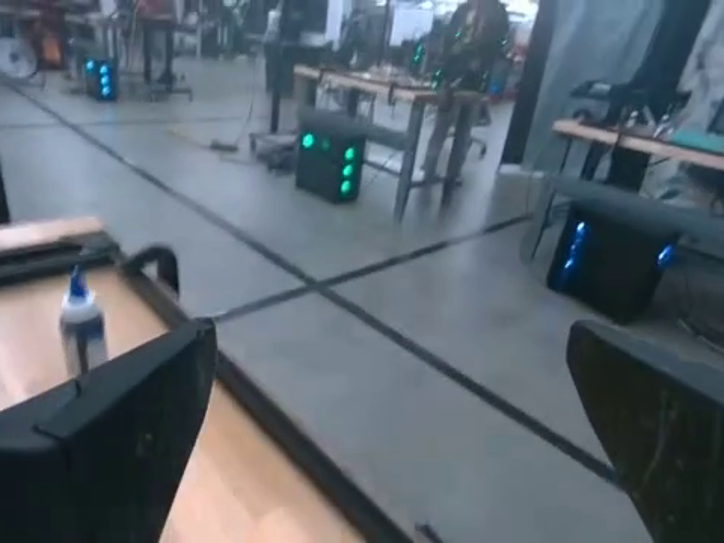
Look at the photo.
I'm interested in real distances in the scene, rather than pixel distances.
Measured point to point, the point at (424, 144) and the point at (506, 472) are 2.56 meters apart.
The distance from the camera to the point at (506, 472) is 1.47 meters.
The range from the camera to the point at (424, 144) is 3.53 meters.
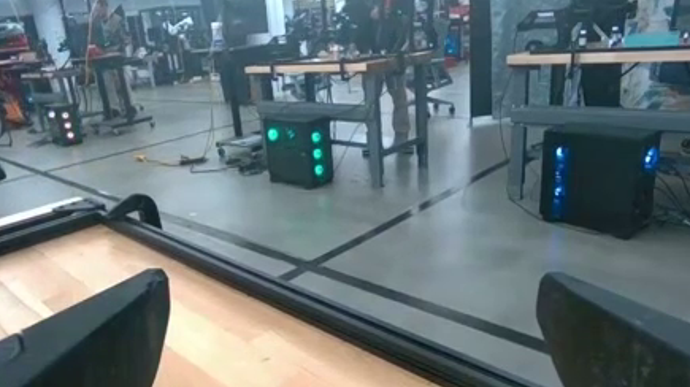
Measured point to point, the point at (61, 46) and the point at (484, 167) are 4.01 meters apart.
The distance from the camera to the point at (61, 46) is 4.74 meters.
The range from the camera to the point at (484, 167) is 3.67 meters.
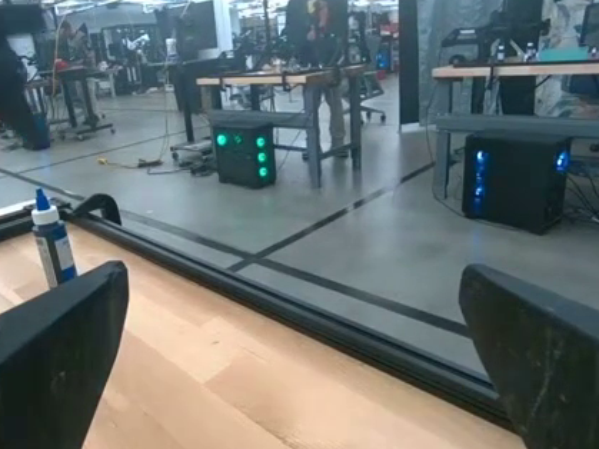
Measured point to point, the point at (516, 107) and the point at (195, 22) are 2.52 meters apart.
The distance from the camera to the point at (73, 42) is 4.57 meters.
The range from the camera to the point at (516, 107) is 2.96 meters.
